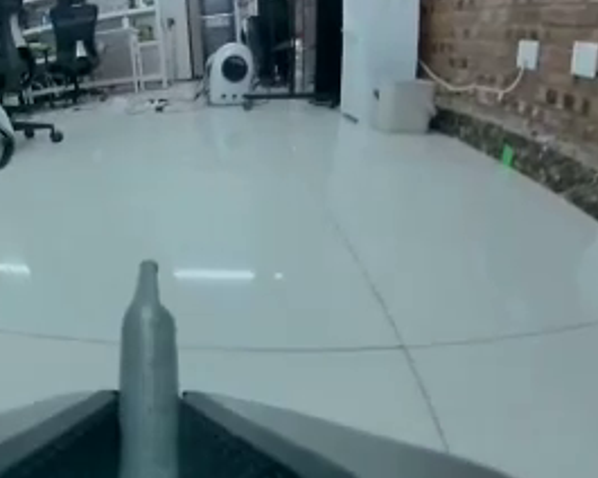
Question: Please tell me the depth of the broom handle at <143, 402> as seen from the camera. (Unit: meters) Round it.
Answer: 0.10 m

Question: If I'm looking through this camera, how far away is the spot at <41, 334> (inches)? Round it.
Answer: 14 in

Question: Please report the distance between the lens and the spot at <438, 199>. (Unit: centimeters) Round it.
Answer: 92 cm

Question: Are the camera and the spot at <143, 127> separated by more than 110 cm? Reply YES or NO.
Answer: YES

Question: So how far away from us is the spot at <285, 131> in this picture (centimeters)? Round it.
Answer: 149 cm

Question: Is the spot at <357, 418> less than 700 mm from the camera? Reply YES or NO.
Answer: YES

